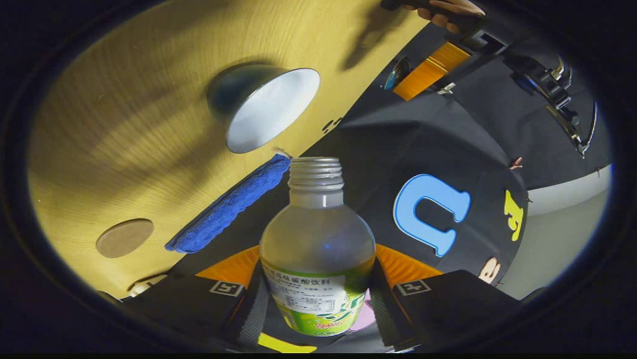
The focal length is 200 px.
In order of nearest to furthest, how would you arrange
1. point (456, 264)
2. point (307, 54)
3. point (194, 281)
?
point (194, 281)
point (307, 54)
point (456, 264)

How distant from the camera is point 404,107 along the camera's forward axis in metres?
0.584

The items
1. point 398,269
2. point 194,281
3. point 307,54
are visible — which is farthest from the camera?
point 307,54

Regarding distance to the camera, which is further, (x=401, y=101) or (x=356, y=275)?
(x=401, y=101)

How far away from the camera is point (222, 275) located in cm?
8.3

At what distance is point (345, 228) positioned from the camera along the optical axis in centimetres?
8.7

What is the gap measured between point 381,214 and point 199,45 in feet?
2.118

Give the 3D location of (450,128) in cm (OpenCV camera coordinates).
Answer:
(45.5, -19.2, 53.7)

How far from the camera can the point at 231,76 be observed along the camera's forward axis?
94 mm

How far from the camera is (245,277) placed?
0.084 m

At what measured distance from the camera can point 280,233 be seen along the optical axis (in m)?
0.088

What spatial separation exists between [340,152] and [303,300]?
612 mm

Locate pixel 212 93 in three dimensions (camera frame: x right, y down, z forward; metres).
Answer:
(-0.068, -0.061, 0.100)

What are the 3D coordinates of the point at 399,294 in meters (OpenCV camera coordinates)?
(0.034, 0.055, 0.063)

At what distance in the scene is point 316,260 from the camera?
7.8 cm

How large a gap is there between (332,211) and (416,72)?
0.517ft

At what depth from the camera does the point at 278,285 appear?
0.088 meters

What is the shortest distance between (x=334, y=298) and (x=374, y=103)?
2.210ft

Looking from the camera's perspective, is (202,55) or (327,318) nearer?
(202,55)

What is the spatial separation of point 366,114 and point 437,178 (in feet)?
1.163

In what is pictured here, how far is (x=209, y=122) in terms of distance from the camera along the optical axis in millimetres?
136

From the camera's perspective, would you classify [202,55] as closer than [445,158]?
Yes
